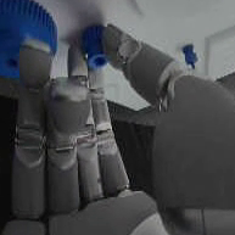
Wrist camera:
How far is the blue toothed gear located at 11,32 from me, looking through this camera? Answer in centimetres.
~7.8 cm.
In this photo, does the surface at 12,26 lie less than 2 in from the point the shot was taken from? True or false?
False.
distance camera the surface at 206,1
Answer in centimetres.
~9.3 cm.
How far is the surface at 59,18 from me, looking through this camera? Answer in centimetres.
~10.0 cm.
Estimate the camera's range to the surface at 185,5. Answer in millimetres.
~95 mm.
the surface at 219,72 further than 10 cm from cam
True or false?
True.
